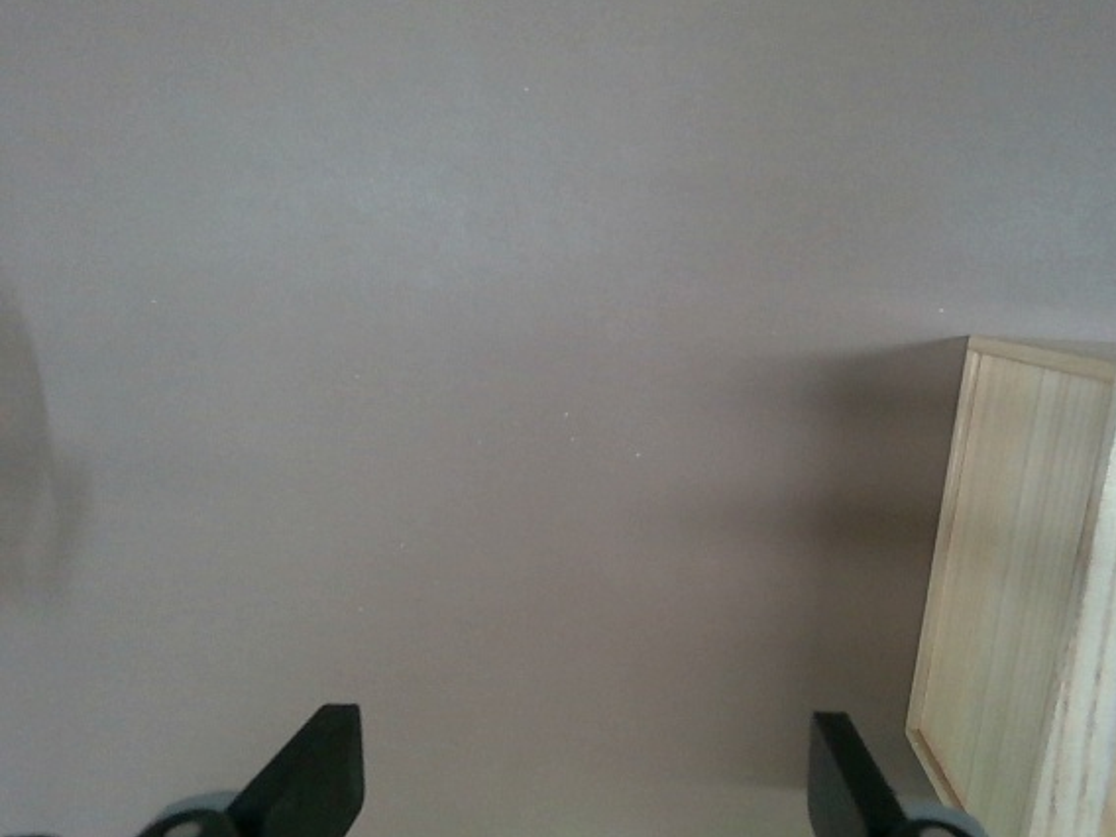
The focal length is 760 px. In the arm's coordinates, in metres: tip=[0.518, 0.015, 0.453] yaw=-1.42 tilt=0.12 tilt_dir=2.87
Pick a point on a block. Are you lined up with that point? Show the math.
Block: at (1085, 706)
Spot straight below the gripper: (650, 433)
Gap right in the picture ≈ 0.248 m
Gap up in the picture ≈ -0.125 m
Picture right, in the arm's axes = (cos(yaw), sin(yaw)) = (cos(-1.42), sin(-1.42)) = (0.150, -0.989)
Picture up, in the arm's axes = (-sin(yaw), cos(yaw)) = (0.989, 0.150)
Move = gap right × picture right + gap up × picture up = 0.248 × (0.150, -0.989) + (-0.125) × (0.989, 0.150) = (-0.086, -0.264) m
New position = tip + move = (0.518, 0.015) + (-0.086, -0.264) = (0.432, -0.249) m
Distance to move = √((-0.086)² + (-0.264)²) = 0.278 m
Lined up (within 0.02 m)? 0.278 ≥ 0.02, so no
